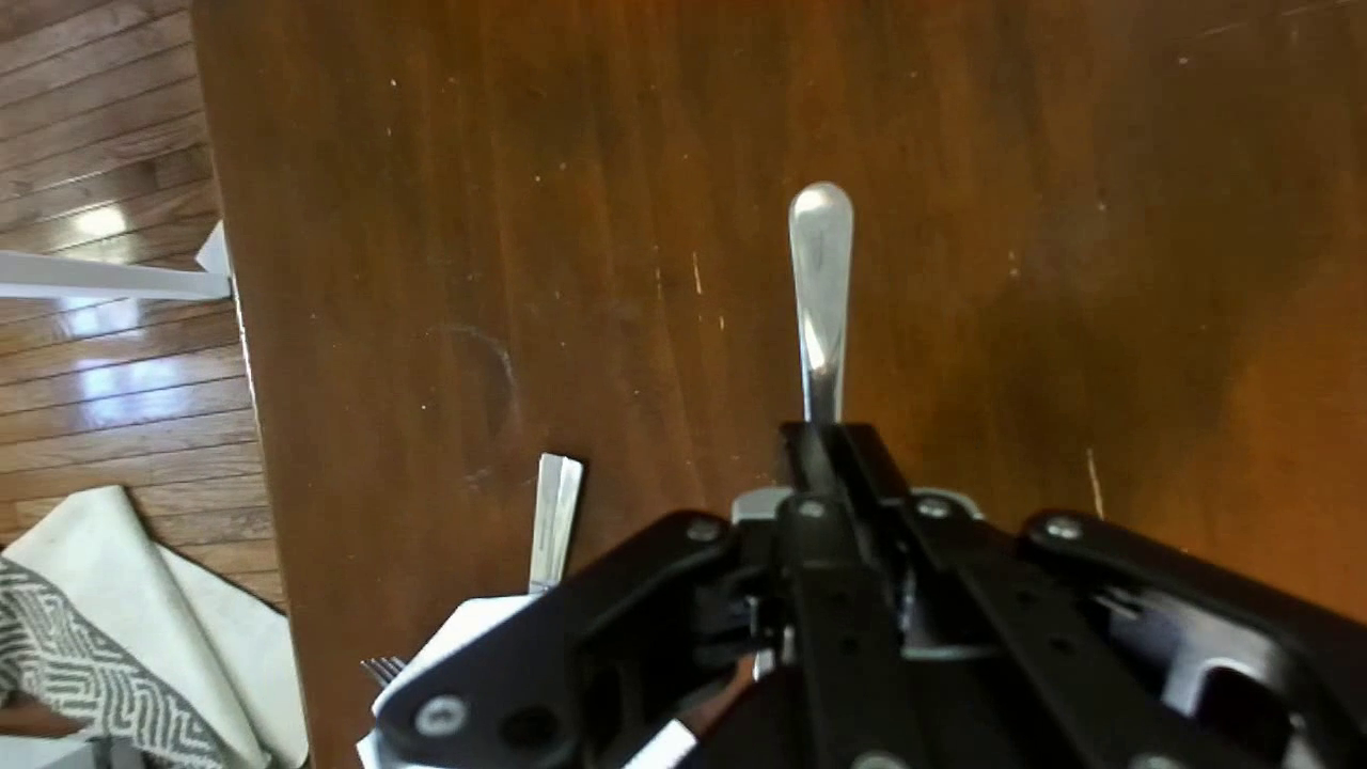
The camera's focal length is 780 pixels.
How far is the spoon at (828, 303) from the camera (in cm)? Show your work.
Physical size ≈ 1.1 cm
Edge pixels: (796, 303), (848, 303)
Apparent size = 848 − 796 = 52 px
Depth = focal length × physical size / apparent size = 780 × 1.1 / 52 = 16.5 cm
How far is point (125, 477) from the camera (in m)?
1.443
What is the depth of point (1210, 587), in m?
0.105
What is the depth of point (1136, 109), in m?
0.249
